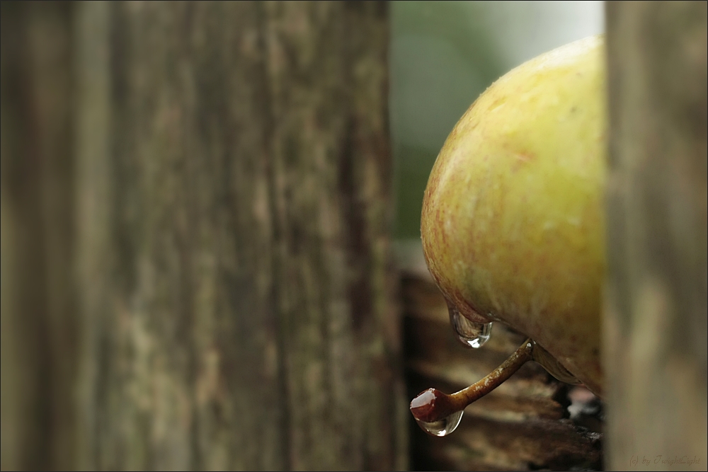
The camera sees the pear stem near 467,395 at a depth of 148 mm.
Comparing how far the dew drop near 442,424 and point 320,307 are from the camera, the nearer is the dew drop near 442,424.
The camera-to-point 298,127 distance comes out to 175 mm.
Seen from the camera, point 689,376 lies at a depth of 97 mm.
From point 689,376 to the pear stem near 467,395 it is 56 mm.
